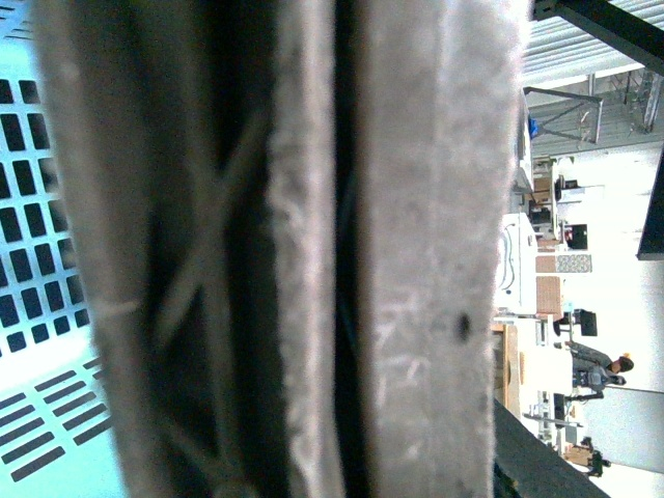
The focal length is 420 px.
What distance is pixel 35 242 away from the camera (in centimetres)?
26.9

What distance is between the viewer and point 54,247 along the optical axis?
278 mm

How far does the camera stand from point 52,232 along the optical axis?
27.5 centimetres

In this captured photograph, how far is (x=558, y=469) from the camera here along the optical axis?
2.67 inches

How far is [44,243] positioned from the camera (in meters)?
0.27

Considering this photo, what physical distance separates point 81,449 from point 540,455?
26.7 cm

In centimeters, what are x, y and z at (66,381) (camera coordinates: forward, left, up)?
(28.0, 18.0, -8.7)

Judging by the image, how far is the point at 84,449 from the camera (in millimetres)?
245

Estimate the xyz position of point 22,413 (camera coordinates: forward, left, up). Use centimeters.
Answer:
(25.3, 19.1, -9.8)

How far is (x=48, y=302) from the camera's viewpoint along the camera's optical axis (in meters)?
0.28

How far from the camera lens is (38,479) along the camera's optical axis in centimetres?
22.3

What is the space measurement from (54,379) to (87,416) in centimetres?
3.8

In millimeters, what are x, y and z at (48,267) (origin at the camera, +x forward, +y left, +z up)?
(278, 192, -9)

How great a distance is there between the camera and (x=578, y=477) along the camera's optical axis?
67 mm
